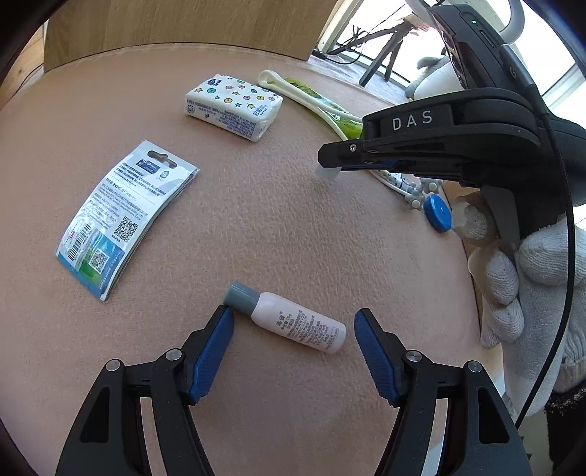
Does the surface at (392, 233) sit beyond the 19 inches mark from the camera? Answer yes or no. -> No
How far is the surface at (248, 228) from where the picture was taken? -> Around 5.7 inches
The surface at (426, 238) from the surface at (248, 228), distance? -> Around 7.4 inches
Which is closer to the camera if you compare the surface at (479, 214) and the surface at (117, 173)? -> The surface at (479, 214)
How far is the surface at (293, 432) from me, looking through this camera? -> Around 4.1 inches
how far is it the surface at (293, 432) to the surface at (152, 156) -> Around 8.2 inches
